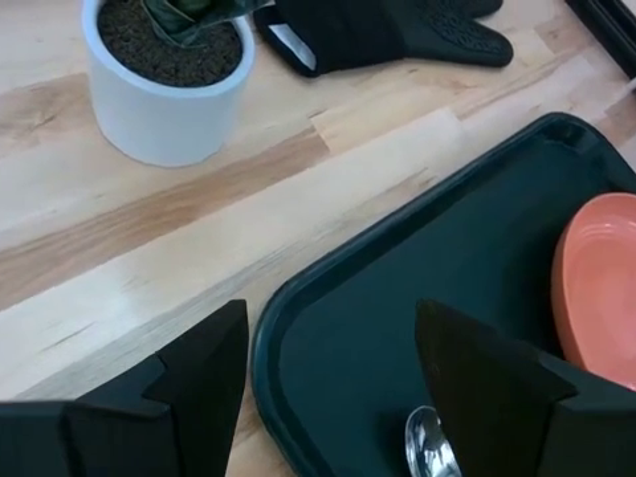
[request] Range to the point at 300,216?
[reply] 31.4 cm
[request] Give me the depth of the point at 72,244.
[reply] 24.6 cm
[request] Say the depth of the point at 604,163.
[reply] 47.6 cm
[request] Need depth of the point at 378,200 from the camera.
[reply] 34.8 cm
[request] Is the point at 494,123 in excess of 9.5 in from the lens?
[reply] yes
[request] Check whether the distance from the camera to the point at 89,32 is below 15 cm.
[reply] no
